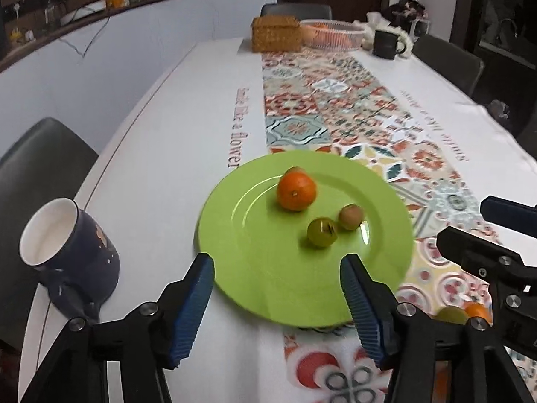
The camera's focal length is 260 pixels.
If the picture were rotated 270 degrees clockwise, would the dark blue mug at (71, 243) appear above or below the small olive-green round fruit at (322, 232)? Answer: below
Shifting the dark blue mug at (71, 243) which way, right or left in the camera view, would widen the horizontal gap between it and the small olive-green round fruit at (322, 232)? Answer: left
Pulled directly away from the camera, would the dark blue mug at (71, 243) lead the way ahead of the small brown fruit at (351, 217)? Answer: no
